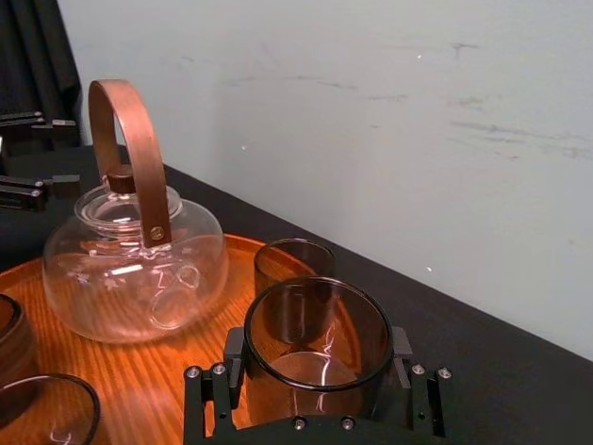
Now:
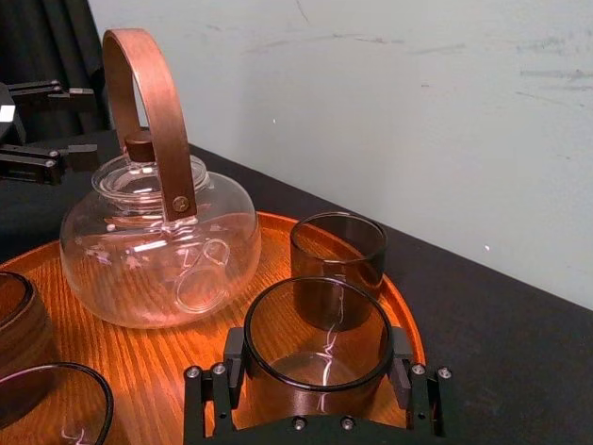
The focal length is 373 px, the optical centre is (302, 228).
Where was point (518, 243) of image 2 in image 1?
[454, 265]
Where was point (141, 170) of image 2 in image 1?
[119, 197]
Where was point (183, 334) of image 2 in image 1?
[156, 348]
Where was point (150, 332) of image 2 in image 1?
[125, 346]
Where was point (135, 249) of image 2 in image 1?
[113, 272]
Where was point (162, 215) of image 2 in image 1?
[140, 242]
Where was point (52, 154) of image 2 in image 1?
[37, 184]
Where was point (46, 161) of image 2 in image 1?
[32, 191]
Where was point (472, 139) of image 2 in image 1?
[415, 174]
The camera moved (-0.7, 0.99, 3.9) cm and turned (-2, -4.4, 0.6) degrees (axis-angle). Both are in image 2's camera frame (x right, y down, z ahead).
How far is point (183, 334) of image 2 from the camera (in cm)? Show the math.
Match in image 1: (156, 348)
Lens distortion: small
With the camera's turn undone = (156, 348) rotated by (2, 4.4, -0.6) degrees = (191, 332)
Shift in x = 191 - 183 = 8 px, too small to triangulate
Estimated depth ~ 25.9 cm
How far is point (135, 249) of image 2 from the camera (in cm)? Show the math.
Match in image 1: (113, 272)
Lens distortion: small
With the camera's turn undone = (113, 272) rotated by (2, 4.4, -0.6) degrees = (149, 259)
Shift in x = 149 - 135 = 14 px
Pixels from centre = 149 - 302 = -153 px
Depth = (focal length * move right - pixels from centre * move ahead) / shift = (373 * (-0.7) - (-153) * 3.9) / 14 = (-261.1 - (-596.7)) / 14 = 335.6 / 14 = 24.0 cm
